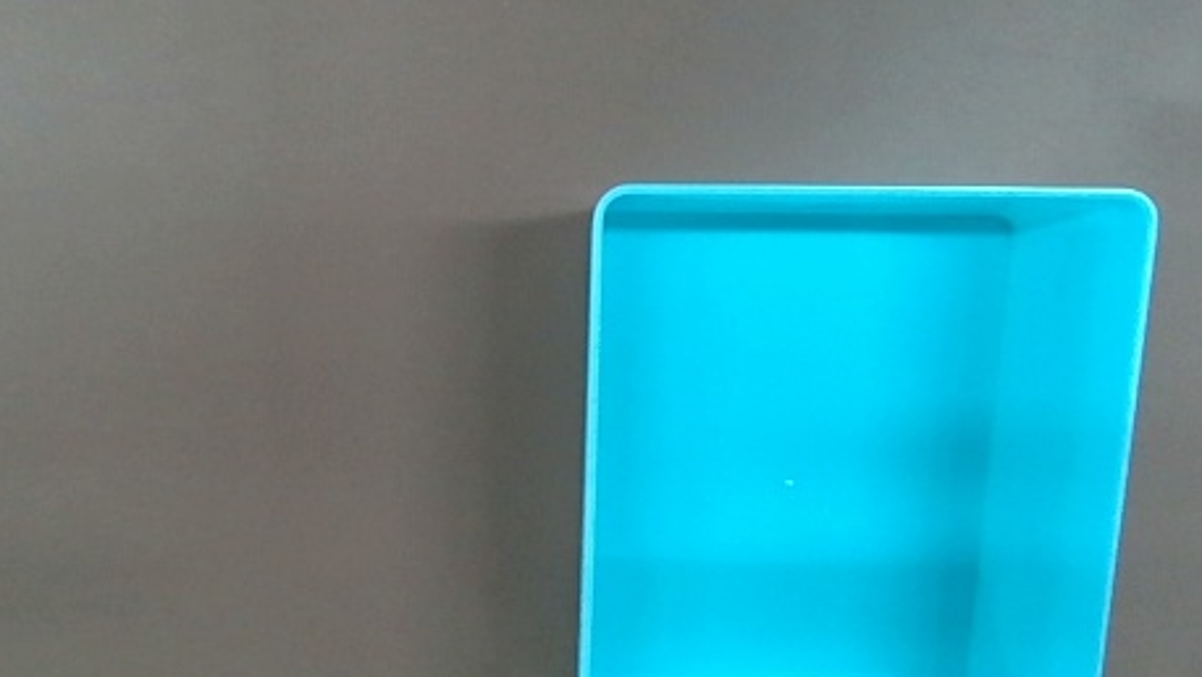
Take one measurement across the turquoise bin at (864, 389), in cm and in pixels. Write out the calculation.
True size ~ 25.5 cm
Opposite edges: (586, 517), (1116, 533)
Apparent size = sqrt((1116 - 586)**2 + (533 - 517)**2) = 530 px
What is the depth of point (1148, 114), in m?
0.52
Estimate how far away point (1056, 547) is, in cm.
50.4
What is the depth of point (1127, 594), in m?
0.56
